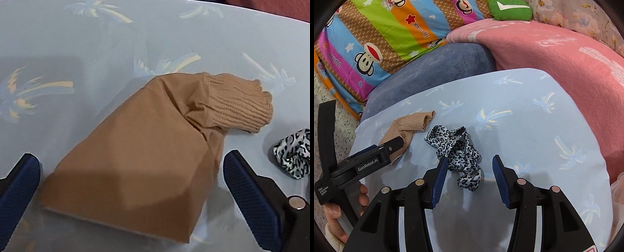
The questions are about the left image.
Can you tell me whether the card at column 139, row 167 or the point at column 295, row 69 is closer to the camera? Use a full sentence.
Answer: Of the card at column 139, row 167 and the point at column 295, row 69, nearest the camera position is the card at column 139, row 167.
For this image, determine the depth of the point at column 249, row 142. Report lengths in cm. Use a full sentence.
Answer: The point at column 249, row 142 lies at roughly 15 cm from the camera.
I'd like to know which is nearer the camera: the point at column 231, row 174 or the point at column 1, row 32. Use a full sentence.
Answer: In this photo, of the point at column 231, row 174 and the point at column 1, row 32, the one closer to the camera is the point at column 231, row 174.
Which object has the greater depth, the point at column 167, row 17 or the point at column 104, row 153? Use a full sentence.
Answer: Looking at the point at column 167, row 17 and the point at column 104, row 153, the one further back is the point at column 167, row 17.
